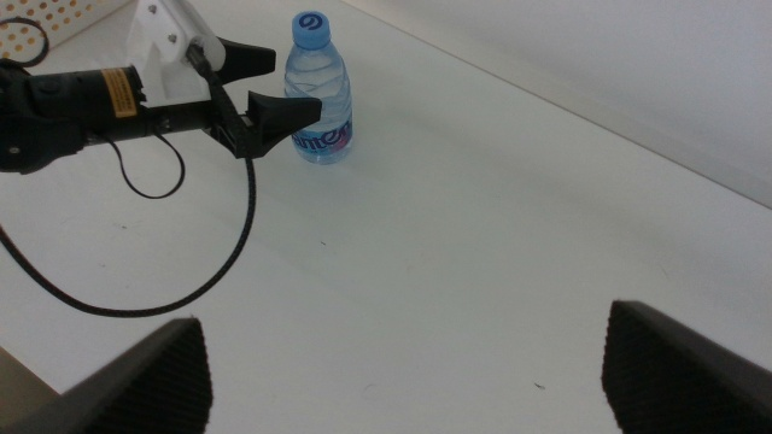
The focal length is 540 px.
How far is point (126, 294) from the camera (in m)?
0.503
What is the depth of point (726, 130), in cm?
62.7
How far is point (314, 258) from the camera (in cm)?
53.3
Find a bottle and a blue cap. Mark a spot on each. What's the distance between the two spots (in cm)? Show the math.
Bottle: pixel (317, 76), depth ≈ 49.9 cm
Blue cap: pixel (309, 23), depth ≈ 46.8 cm
Difference in the image plane ≈ 3.7 cm
Depth difference = 49.9 - 46.8 = 3.1 cm
Straight-line distance = sqrt(difference in the image plane^2 + depth difference^2) = sqrt(3.7^2 + 3.1^2) = 4.8 cm
